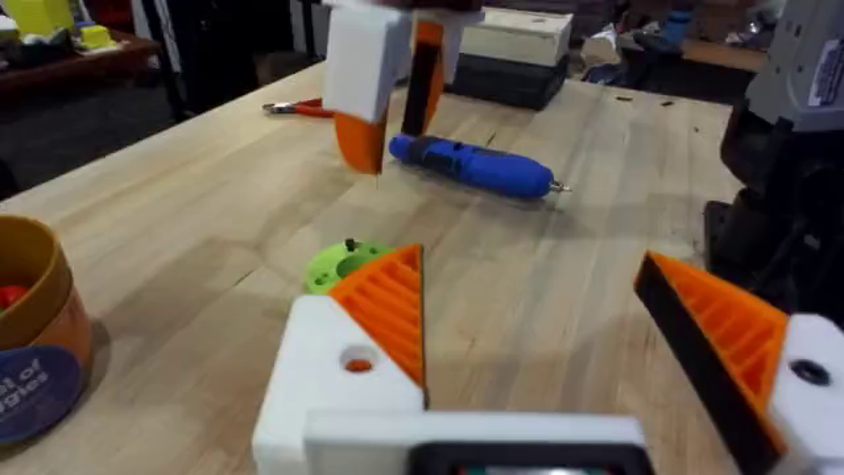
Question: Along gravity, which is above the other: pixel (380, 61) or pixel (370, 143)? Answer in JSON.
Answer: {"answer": "pixel (380, 61)"}

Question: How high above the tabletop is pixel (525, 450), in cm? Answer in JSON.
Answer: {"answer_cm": 20.8}

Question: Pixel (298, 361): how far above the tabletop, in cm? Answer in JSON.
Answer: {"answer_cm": 20.2}

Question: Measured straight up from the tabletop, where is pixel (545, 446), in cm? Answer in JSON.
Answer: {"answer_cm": 20.9}

